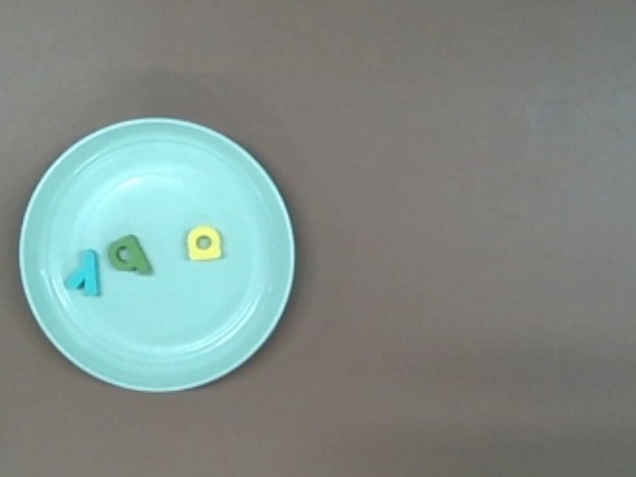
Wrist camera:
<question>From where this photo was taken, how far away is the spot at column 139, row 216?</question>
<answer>54.5 cm</answer>
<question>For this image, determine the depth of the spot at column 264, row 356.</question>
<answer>56.8 cm</answer>
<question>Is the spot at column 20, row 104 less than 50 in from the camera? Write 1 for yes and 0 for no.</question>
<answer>1</answer>
